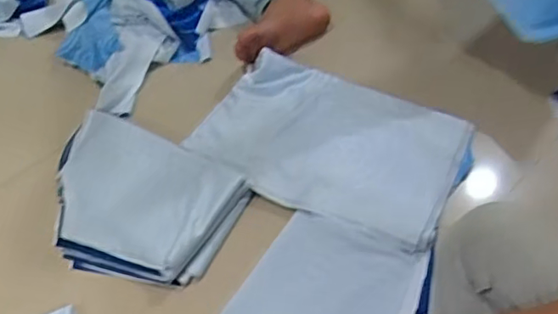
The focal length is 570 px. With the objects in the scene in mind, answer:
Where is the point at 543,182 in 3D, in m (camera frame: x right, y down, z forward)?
(0.454, 0.044, 0.952)

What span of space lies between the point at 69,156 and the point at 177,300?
0.32 metres

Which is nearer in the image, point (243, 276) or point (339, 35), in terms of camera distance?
point (243, 276)

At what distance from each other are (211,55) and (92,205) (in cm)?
39.7

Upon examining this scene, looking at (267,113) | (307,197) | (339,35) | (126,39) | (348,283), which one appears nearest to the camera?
(348,283)

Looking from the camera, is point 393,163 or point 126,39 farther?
point 126,39

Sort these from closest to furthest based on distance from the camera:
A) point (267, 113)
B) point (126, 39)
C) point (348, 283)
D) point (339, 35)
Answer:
point (348, 283)
point (267, 113)
point (126, 39)
point (339, 35)

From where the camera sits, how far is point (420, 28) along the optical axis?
1.34m

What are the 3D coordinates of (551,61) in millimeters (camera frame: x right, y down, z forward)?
(578, -203, 1182)

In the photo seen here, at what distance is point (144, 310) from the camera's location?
30.67 inches

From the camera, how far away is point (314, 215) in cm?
83.2

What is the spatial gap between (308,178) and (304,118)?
0.474 ft

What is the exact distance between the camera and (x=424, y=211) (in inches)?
32.97

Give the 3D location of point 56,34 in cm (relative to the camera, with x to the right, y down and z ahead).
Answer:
(-45.3, -25.0, 117.8)

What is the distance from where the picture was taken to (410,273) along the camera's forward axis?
780mm

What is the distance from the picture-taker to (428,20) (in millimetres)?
1398

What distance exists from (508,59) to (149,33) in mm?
728

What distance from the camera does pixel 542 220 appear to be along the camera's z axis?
0.93m

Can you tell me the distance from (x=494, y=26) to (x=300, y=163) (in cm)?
54.0

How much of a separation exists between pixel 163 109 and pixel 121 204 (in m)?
0.30

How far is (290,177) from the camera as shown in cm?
88.2

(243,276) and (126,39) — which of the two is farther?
(126,39)

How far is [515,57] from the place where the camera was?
1.17 meters
